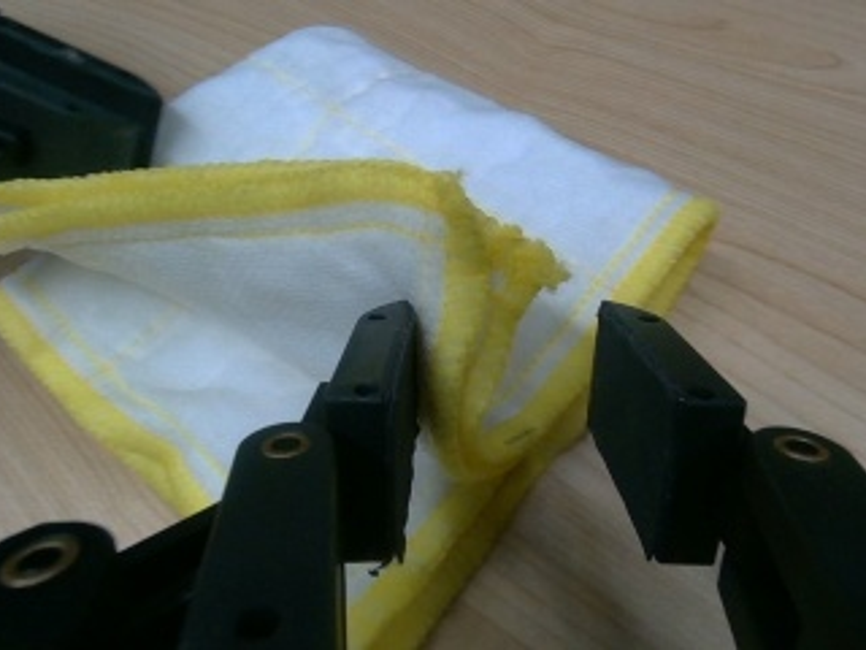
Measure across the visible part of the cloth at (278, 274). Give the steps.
Actual span: about 12.5 cm
Edge pixels: (132, 464), (432, 76)
Span in pixels = sqrt((432 - 132)^2 + (464 - 76)^2) = 490 px
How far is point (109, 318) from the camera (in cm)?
14.9
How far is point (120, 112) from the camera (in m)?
0.14
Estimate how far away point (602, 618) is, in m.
0.11
